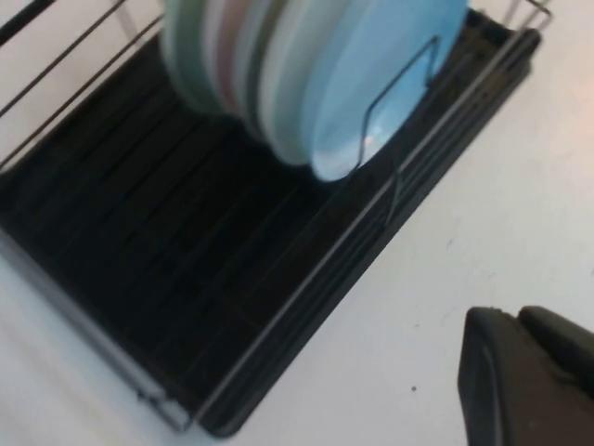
the spot at pixel (378, 403) camera depth: 43.9cm
foreground pick, the spot at pixel (421, 372) vs the spot at pixel (519, 413): The spot at pixel (519, 413)
camera-to-spot at pixel (548, 336) distance: 9.9cm
the spot at pixel (513, 414) camera depth: 7.3cm
